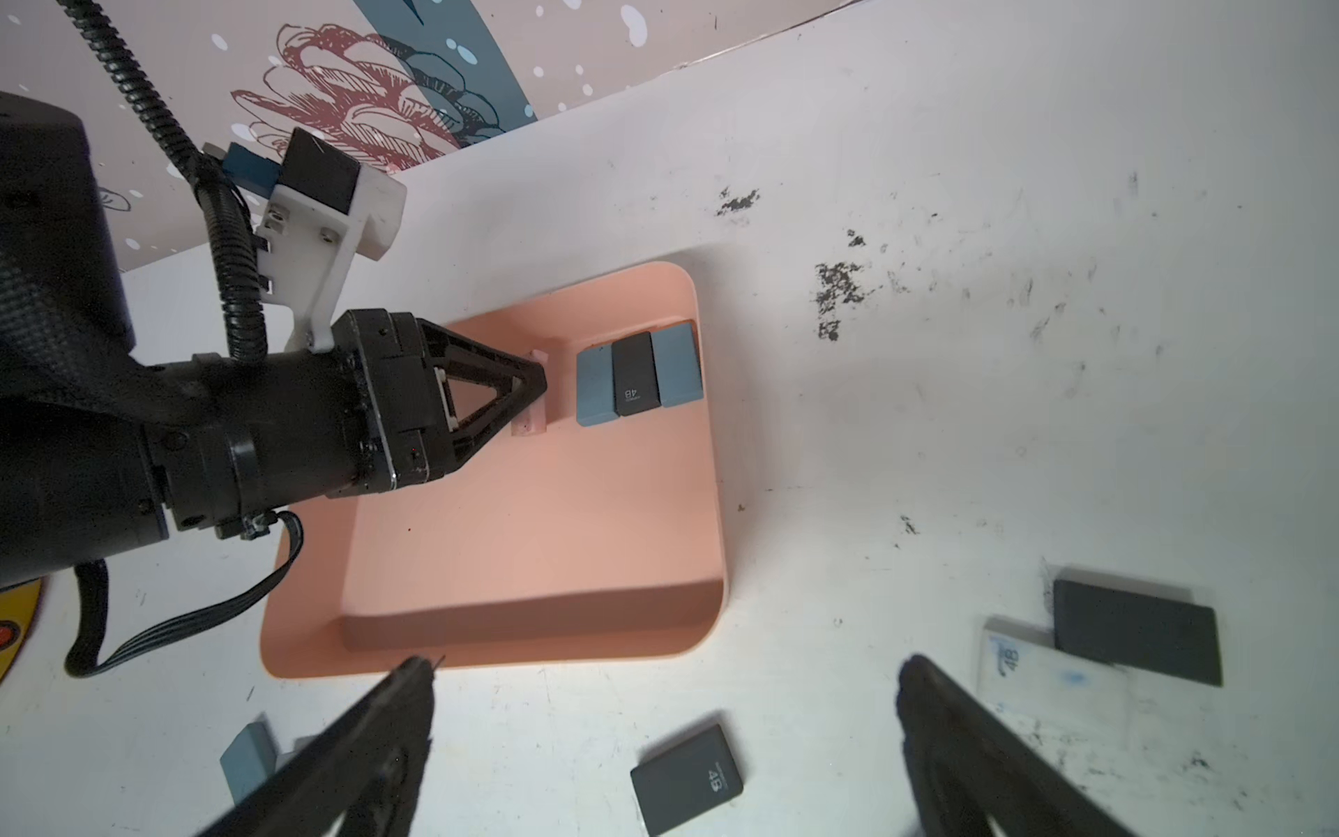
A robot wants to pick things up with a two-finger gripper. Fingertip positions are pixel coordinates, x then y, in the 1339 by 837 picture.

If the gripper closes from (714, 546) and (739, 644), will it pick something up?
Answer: No

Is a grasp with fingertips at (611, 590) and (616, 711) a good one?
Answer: Yes

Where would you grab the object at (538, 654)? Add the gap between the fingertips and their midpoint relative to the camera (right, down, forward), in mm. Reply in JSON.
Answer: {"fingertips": [[566, 618], [566, 686]], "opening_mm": 29, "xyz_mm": [-50, 112, 238]}

